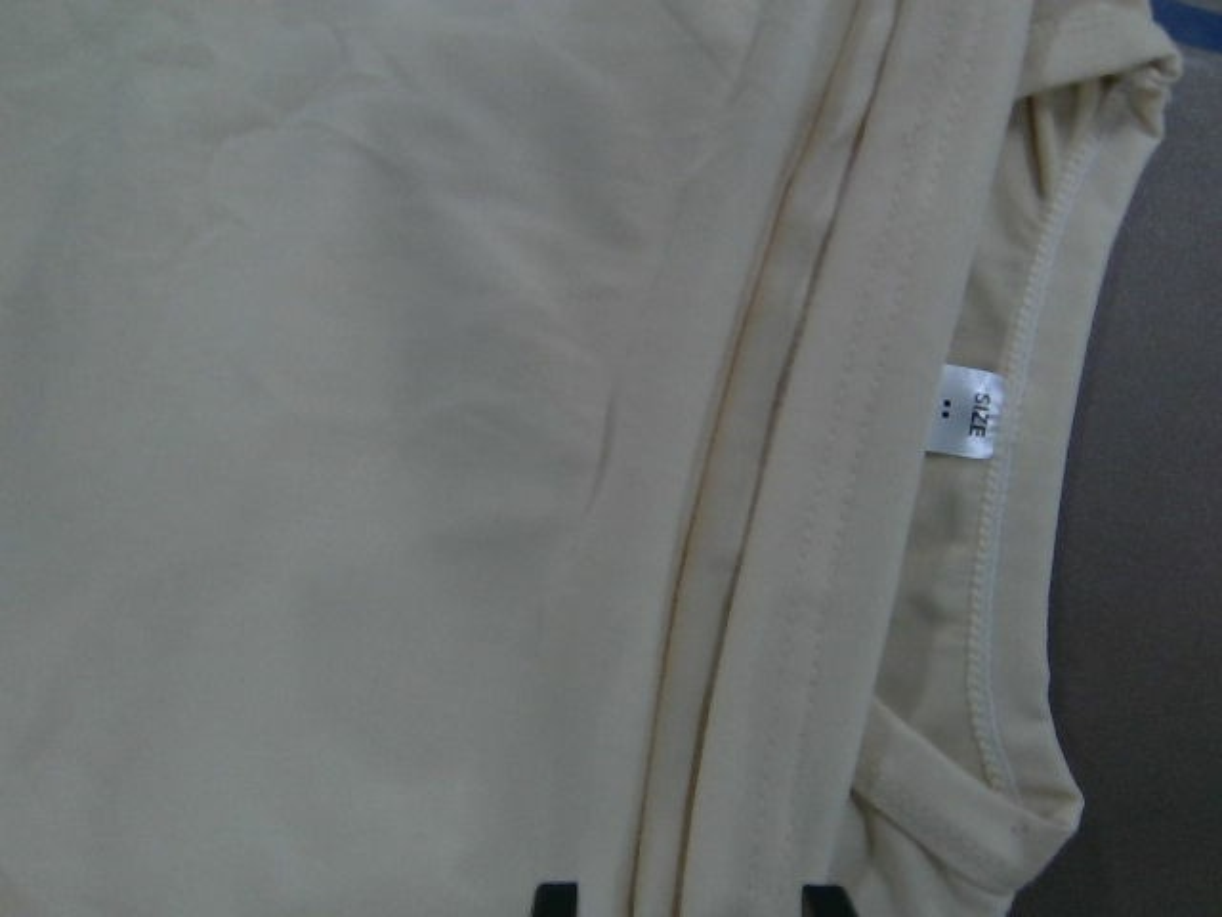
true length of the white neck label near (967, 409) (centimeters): 2
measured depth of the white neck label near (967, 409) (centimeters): 20
